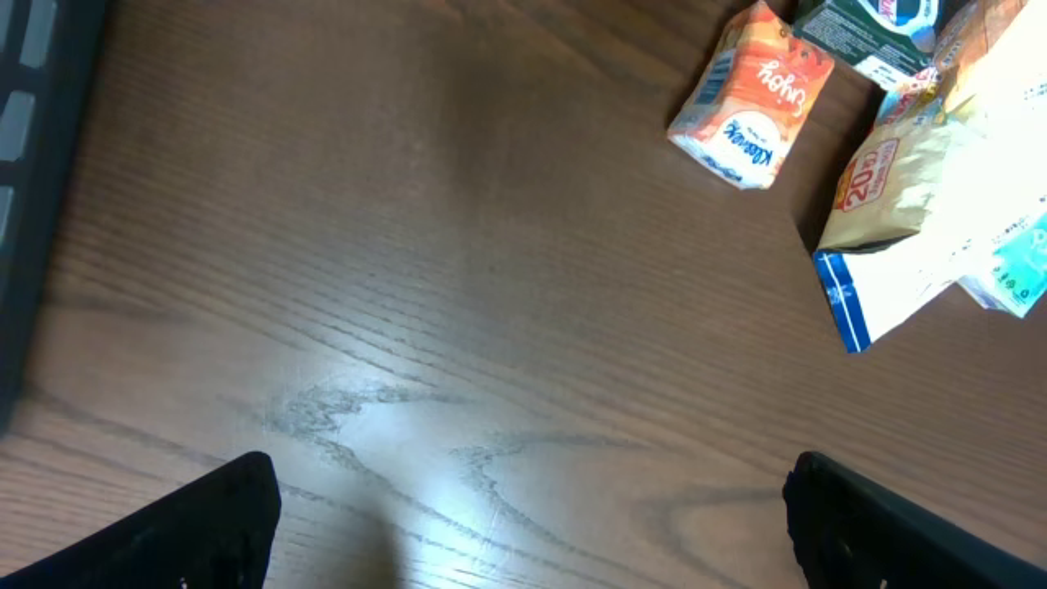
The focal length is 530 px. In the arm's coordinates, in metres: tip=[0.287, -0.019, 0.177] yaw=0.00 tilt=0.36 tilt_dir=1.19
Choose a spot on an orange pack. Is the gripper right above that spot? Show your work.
Orange pack: pixel (736, 125)
Spot straight below the gripper: (474, 318)
Error right in the image ≈ 0.120 m
Error up in the image ≈ 0.096 m
Image right, in the arm's axes = (cos(yaw), sin(yaw)) = (cos(0.00), sin(0.00)) = (1.000, 0.000)
Image up, in the arm's axes = (-sin(yaw), cos(yaw)) = (0.000, 1.000)
Move = error right * image right + error up * image up = 0.120 * (1.000, 0.000) + 0.096 * (0.000, 1.000) = (0.120, 0.096) m
Goal = tip + move = (0.287, -0.019) + (0.120, 0.096) = (0.407, 0.077) m
Distance to move = sqrt(0.120^2 + 0.096^2) = 0.154 m
Lined up (within 0.02 m)? 0.154 >= 0.02, so no
